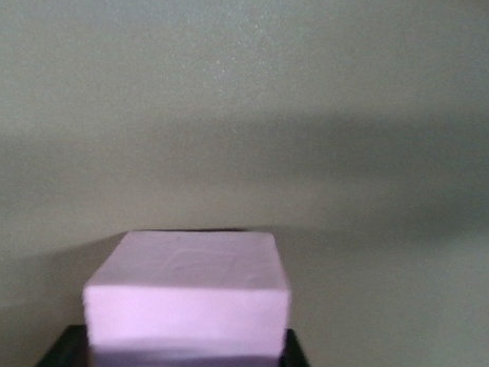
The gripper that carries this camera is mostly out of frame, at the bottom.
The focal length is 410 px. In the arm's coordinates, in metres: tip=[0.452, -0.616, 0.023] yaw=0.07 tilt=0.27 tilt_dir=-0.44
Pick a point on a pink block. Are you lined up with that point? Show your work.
Pink block: at (185, 287)
Going straight down, the gripper lands at: (180, 356)
Error right in the picture ≈ -0.001 m
Error up in the picture ≈ 0.041 m
Picture right, in the arm's axes = (cos(yaw), sin(yaw)) = (cos(0.07), sin(0.07)) = (0.998, 0.070)
Picture up, in the arm's axes = (-sin(yaw), cos(yaw)) = (-0.070, 0.998)
Move = error right × picture right + error up × picture up = -0.001 × (0.998, 0.070) + 0.041 × (-0.070, 0.998) = (-0.004, 0.041) m
Goal = tip + move = (0.452, -0.616) + (-0.004, 0.041) = (0.448, -0.575) m
Length of the move = √((-0.004)² + 0.041²) = 0.041 m
Lined up (within 0.02 m)? 0.041 ≥ 0.02, so no
